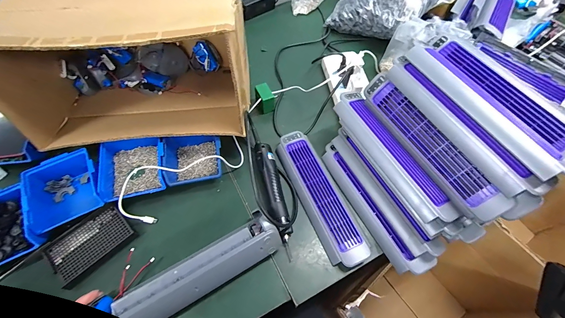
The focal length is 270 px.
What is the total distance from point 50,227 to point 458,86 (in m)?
0.750

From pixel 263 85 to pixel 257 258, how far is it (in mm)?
402

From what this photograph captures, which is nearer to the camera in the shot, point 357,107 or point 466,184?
point 466,184

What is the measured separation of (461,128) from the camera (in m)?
0.434

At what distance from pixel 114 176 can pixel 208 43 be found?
0.389 m

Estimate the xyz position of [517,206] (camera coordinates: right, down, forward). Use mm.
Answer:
(348, 71, 400)

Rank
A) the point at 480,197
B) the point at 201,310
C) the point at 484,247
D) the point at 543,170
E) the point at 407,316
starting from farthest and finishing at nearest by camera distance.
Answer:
the point at 407,316 > the point at 484,247 > the point at 201,310 > the point at 480,197 > the point at 543,170

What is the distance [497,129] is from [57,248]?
30.76 inches

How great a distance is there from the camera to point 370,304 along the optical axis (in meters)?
1.180

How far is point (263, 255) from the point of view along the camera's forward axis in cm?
47.1

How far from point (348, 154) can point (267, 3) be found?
610mm

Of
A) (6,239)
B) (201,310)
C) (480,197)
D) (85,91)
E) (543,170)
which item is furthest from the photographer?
(85,91)

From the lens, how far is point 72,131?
0.590 meters

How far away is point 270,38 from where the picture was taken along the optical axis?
0.821 m

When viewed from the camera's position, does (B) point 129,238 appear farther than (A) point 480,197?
Yes

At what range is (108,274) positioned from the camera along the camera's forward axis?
0.516m

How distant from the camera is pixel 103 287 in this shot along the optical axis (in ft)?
1.680

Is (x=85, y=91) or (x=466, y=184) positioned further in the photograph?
(x=85, y=91)

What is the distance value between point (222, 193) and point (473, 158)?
46.0cm

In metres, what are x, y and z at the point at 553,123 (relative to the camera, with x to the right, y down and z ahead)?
(0.411, -0.054, 0.410)

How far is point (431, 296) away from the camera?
3.691ft

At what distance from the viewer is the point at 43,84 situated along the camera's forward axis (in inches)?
22.70

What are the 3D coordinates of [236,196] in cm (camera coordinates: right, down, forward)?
(-9.7, 7.9, 57.3)
